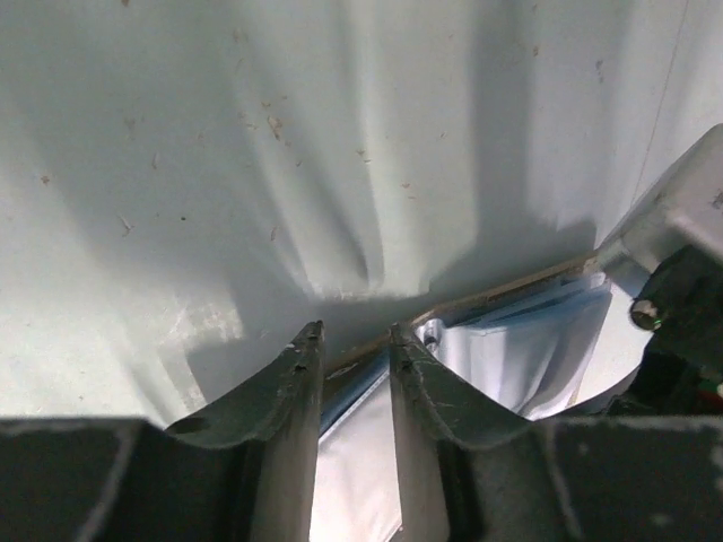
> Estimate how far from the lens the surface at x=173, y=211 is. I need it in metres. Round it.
0.12 m
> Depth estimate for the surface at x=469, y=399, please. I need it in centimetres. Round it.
9 cm
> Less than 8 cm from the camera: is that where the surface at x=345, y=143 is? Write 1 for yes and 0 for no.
0
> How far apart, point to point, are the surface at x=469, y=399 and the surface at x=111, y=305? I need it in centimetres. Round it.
9 cm
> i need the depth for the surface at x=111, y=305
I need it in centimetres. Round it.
12 cm
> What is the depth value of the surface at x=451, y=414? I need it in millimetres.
79 mm
